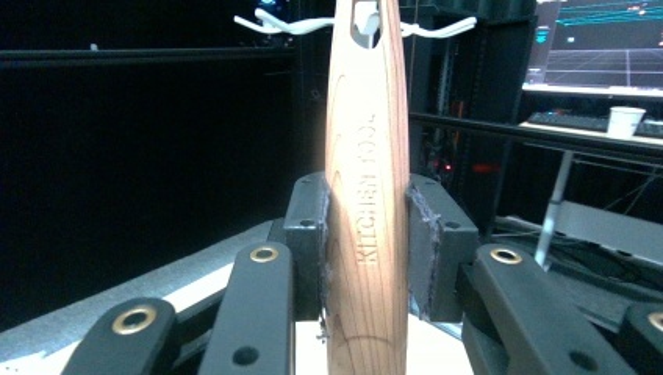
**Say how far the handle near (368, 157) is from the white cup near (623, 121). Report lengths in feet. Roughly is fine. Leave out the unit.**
4

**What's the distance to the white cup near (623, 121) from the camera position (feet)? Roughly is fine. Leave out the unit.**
3

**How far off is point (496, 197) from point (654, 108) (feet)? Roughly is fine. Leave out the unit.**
2

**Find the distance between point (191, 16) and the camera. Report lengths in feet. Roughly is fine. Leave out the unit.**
4

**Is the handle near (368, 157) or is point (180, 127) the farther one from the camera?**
point (180, 127)

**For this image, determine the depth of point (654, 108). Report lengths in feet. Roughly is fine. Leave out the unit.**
4

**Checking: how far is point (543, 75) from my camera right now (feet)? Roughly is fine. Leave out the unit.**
4

